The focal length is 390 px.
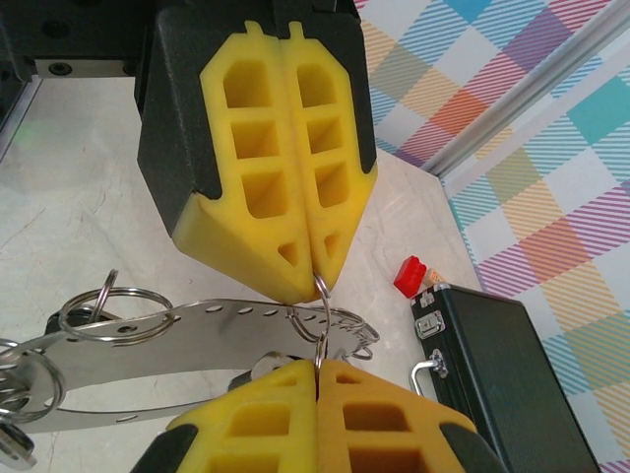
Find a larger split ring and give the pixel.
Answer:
[104,309]

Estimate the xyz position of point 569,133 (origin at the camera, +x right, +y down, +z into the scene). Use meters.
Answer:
(0.458, -0.184, 0.678)

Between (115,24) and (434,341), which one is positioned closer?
(115,24)

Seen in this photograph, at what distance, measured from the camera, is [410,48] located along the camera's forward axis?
0.663 m

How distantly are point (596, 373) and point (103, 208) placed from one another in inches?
26.69

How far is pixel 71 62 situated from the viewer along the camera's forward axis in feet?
0.345

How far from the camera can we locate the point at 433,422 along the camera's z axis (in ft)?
0.208

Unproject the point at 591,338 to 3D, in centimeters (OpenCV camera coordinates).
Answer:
(41.9, 15.0, 57.2)

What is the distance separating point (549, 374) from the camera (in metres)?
0.533

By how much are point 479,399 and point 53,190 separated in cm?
48.2

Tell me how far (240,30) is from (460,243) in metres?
0.727

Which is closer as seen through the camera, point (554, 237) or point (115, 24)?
point (115, 24)

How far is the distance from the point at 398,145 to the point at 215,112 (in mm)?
815

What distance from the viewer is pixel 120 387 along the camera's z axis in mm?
292

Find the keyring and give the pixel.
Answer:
[197, 320]

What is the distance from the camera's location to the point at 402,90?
731 millimetres

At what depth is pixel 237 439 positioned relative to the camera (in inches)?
2.38

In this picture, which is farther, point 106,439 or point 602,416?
point 602,416

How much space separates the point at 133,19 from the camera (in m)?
0.094
